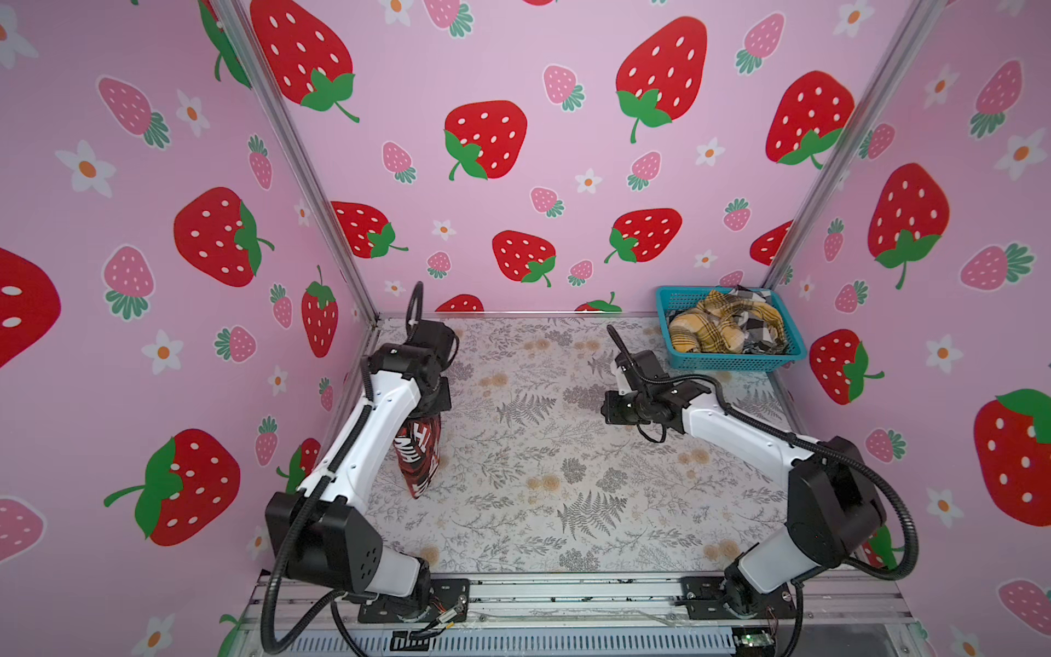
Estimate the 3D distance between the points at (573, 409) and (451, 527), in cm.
39.5
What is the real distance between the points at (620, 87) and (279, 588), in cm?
95.3
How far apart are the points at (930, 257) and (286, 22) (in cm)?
122.0
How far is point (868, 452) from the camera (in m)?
0.826
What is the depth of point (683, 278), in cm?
118.2
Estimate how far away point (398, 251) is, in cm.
109.3
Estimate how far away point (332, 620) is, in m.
0.696
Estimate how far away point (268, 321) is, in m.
0.823
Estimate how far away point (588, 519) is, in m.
0.855
